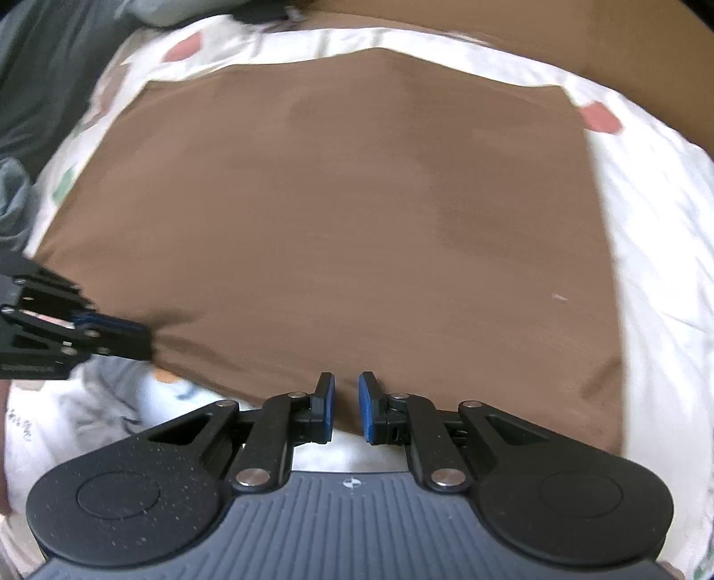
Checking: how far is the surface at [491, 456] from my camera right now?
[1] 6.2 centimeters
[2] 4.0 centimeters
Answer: 1
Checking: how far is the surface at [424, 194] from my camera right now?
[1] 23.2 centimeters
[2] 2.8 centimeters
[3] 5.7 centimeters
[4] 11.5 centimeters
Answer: 1
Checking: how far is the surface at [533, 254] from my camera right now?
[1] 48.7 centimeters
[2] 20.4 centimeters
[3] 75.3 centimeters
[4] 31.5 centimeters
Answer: 2
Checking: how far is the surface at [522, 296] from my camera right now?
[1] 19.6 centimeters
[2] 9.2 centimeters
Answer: 1
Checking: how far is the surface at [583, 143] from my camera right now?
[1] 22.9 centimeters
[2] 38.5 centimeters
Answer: 1
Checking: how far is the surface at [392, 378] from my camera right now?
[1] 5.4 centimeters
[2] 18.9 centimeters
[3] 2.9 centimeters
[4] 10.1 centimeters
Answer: 2
